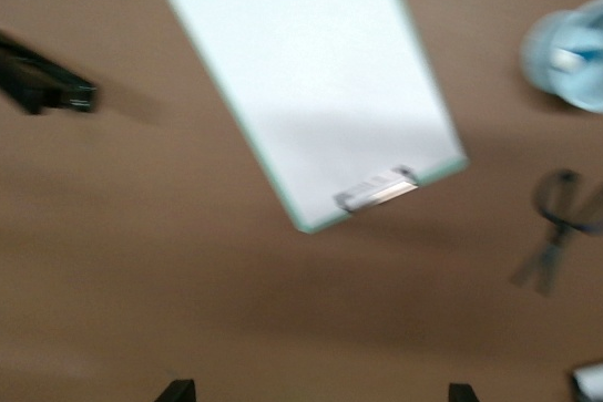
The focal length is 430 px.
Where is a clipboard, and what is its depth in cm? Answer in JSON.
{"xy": [313, 58], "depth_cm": 47.8}
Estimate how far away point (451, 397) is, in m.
0.141
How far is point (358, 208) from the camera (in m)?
0.540
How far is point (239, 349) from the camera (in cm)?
64.3
